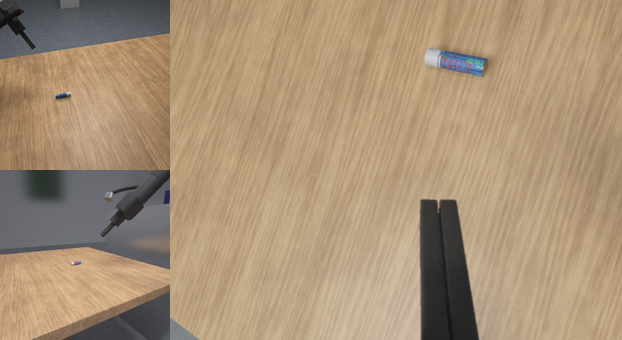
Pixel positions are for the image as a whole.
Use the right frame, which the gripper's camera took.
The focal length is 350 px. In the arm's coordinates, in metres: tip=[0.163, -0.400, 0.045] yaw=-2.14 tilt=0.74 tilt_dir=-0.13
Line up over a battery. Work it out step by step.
Battery: pixel (456, 61)
Where the gripper would land, going straight down: (491, 210)
Error right in the picture ≈ -0.024 m
Error up in the picture ≈ 0.115 m
Picture right, in the arm's axes = (cos(yaw), sin(yaw)) = (cos(-2.14), sin(-2.14)) = (-0.539, -0.842)
Picture up, in the arm's axes = (-sin(yaw), cos(yaw)) = (0.842, -0.539)
Move = error right * picture right + error up * picture up = -0.024 * (-0.539, -0.842) + 0.115 * (0.842, -0.539) = (0.110, -0.042) m
Target = tip + move = (0.163, -0.400) + (0.110, -0.042) = (0.273, -0.442) m
Length of the move = sqrt(0.110^2 + (-0.042)^2) = 0.118 m
Lined up before moving (within 0.02 m)? 0.118 >= 0.02, so no
